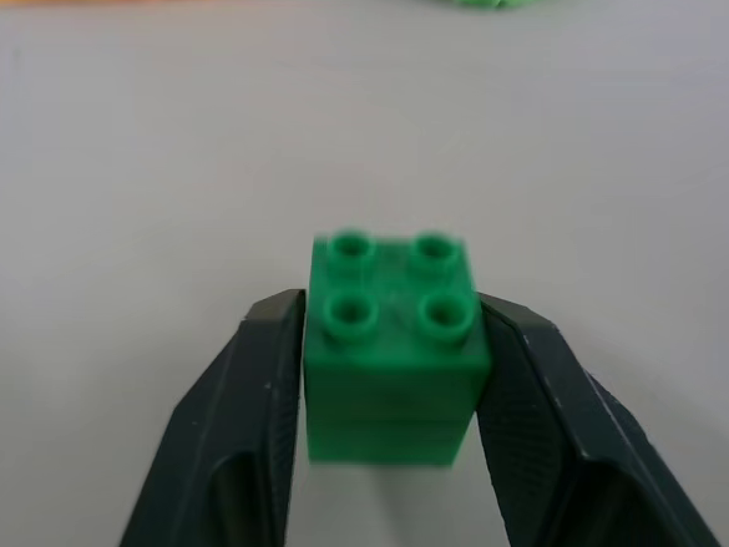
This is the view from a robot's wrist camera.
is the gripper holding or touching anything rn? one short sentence It's holding a green toy building block with four round studs on top.
Between point [281, 351] and the spot located at [390, 348], how far is it? They're about 19 mm apart.
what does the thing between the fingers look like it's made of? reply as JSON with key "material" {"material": "plastic"}
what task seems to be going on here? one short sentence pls The gripper seems to be picking up or placing an object over a pale surface.
